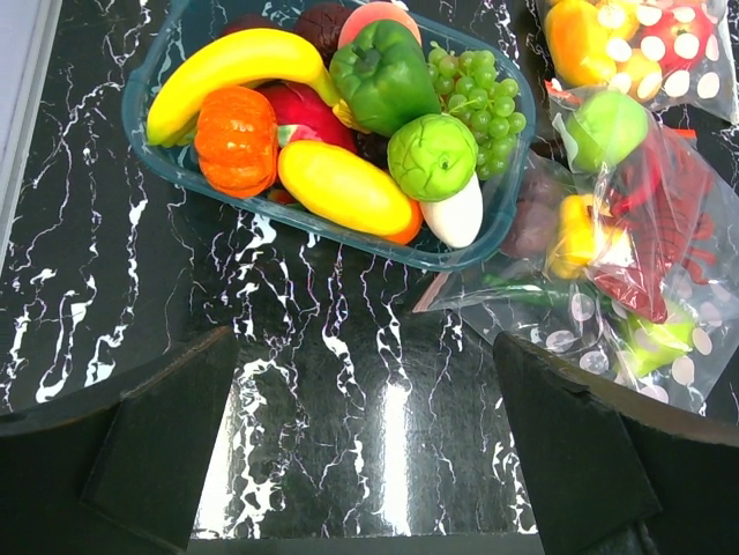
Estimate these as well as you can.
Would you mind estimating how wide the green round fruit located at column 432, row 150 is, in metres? 0.064
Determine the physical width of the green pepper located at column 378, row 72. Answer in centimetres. 6.6
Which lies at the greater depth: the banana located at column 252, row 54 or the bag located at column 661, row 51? bag
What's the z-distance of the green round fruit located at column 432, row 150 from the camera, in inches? 12.6
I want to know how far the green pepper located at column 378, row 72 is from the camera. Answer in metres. 0.330
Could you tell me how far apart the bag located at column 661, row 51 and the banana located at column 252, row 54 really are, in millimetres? 457
